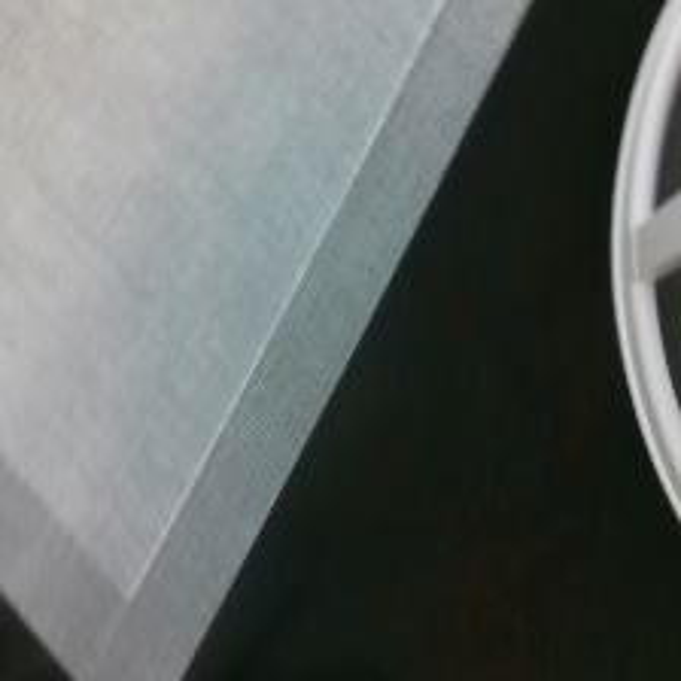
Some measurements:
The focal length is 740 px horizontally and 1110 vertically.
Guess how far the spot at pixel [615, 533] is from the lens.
about 43.1 cm
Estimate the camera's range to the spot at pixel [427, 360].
about 43.7 cm
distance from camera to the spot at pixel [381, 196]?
about 44.5 cm
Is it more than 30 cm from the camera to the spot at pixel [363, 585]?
yes
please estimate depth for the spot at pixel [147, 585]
about 42.8 cm
